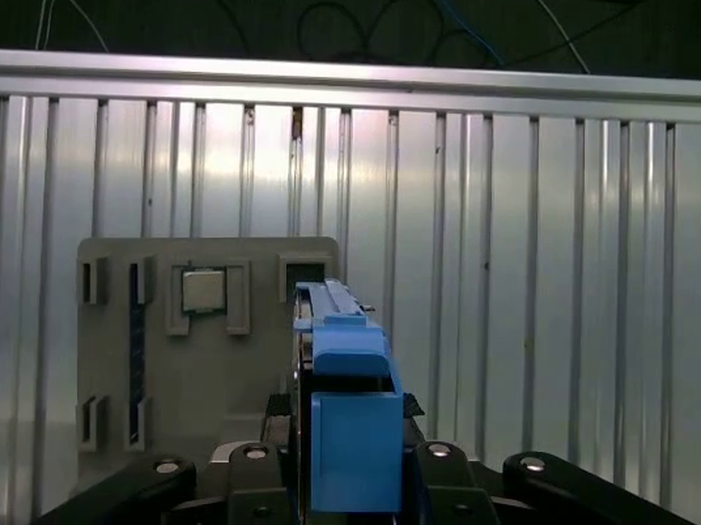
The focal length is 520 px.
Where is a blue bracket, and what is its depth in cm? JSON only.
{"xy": [355, 421], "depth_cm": 11.7}
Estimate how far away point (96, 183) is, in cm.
42.5
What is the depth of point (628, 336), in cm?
43.4
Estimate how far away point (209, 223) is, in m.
0.42
